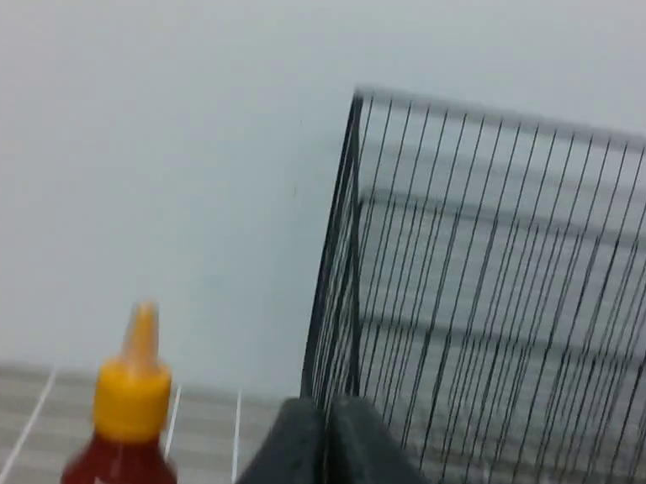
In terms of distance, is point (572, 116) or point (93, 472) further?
point (572, 116)

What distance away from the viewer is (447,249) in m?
0.580

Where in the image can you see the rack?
(353,229)

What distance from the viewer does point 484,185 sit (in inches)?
22.41

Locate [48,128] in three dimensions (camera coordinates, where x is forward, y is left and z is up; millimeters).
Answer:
(523, 188, 78)

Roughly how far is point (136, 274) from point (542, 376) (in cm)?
33.2

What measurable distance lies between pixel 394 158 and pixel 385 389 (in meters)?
0.181

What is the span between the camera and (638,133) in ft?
1.878

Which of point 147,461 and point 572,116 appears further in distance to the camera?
point 572,116

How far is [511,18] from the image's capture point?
1.745 feet

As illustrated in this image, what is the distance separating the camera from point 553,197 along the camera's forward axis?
57.8 cm

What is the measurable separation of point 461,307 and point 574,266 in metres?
0.093

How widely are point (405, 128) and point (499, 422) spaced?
0.253m

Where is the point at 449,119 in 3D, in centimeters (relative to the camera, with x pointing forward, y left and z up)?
(55.1, -9.1, 8.8)

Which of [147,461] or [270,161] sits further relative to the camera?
[270,161]

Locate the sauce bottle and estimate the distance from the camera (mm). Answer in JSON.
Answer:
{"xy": [122, 448], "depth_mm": 229}

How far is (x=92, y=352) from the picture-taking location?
58.0 cm

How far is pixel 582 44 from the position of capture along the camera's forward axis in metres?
0.544

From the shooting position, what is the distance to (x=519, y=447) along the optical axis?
58.8cm
